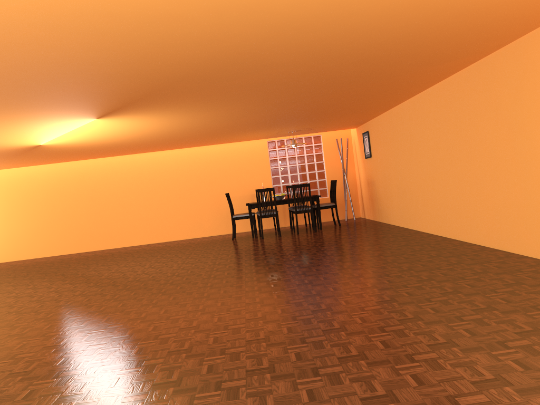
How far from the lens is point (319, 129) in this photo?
832 centimetres

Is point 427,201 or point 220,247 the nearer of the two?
point 427,201

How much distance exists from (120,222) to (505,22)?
7.56 metres

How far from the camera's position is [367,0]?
2422mm

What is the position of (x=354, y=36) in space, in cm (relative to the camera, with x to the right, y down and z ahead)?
(54, -107, 301)

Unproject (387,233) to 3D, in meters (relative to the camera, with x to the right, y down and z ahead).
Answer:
(1.60, 0.42, 6.34)

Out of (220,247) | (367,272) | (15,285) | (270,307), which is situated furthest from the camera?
(220,247)

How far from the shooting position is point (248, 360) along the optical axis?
2250 millimetres

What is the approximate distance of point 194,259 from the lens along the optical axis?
605cm

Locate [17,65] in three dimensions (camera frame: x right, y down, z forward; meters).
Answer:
(-1.51, -0.81, 2.78)

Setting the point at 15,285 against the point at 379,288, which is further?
the point at 15,285

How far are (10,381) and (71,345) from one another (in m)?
0.51

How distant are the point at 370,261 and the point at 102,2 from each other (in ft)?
10.6

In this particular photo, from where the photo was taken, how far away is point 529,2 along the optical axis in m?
2.78

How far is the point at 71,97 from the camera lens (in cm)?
372

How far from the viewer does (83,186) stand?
8.97 metres

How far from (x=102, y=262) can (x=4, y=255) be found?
3192mm

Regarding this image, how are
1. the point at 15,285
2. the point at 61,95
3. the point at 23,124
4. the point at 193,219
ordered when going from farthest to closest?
the point at 193,219 > the point at 15,285 > the point at 23,124 > the point at 61,95

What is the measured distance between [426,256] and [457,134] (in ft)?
4.39

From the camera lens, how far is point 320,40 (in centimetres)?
302

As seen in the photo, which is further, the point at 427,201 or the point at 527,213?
the point at 427,201

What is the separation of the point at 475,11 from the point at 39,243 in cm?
856

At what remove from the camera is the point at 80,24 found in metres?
2.28
